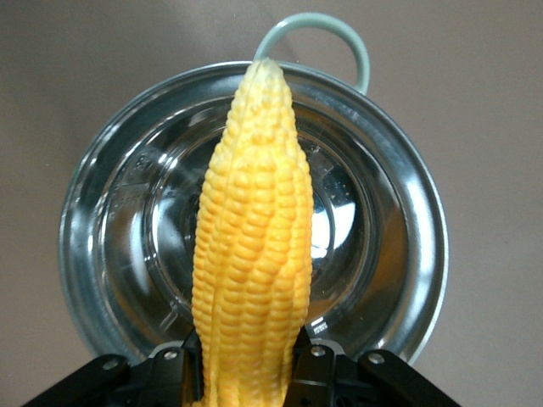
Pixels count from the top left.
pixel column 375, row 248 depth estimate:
20.4 cm
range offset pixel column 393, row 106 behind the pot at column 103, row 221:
13.2 cm
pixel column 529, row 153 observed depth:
31.2 cm
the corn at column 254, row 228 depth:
11.0 cm
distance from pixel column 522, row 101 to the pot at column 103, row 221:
36.6 cm
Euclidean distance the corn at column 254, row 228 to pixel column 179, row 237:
13.7 cm
